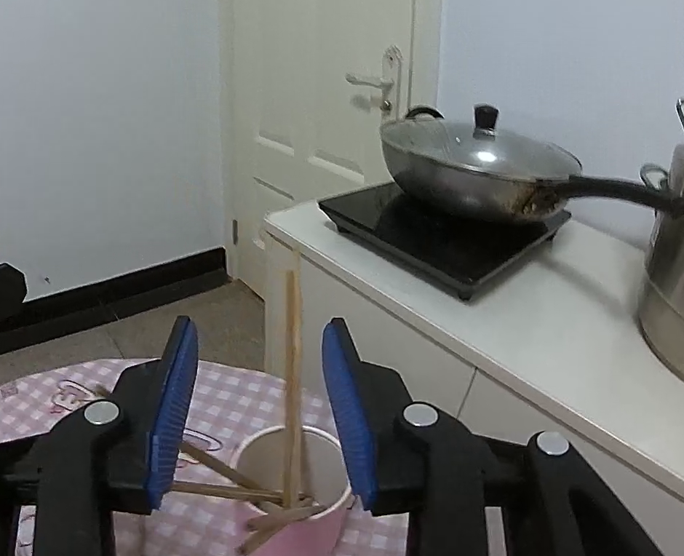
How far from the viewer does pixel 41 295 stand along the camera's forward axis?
57.88 inches

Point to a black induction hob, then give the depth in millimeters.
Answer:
(442, 232), 609 millimeters

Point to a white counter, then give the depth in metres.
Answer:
[587, 385], 0.415 metres

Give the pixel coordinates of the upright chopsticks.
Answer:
(294, 385)

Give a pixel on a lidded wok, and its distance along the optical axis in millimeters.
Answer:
(478, 174), 522 millimeters

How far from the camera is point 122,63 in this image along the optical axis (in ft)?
4.267

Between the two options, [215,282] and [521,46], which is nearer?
[521,46]

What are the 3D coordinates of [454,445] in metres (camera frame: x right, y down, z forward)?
(0.021, 0.030, 0.075)

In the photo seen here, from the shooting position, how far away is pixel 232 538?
1.048ft

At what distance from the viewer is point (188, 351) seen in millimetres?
104

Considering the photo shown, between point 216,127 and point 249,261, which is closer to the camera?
point 216,127

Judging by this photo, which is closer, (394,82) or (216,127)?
(394,82)

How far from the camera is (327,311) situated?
63.7 cm

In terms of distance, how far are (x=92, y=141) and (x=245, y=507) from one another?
1.511 meters

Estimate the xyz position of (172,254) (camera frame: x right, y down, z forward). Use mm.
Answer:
(-709, -92, 1802)

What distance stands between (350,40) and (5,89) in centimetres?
112.1

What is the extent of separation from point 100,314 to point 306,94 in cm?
116.6

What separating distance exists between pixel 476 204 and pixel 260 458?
0.410 m

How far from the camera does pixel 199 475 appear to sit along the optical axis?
369mm

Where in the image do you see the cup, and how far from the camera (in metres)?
(300, 530), 0.249 metres

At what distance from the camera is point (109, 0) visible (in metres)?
1.158

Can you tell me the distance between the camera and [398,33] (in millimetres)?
946
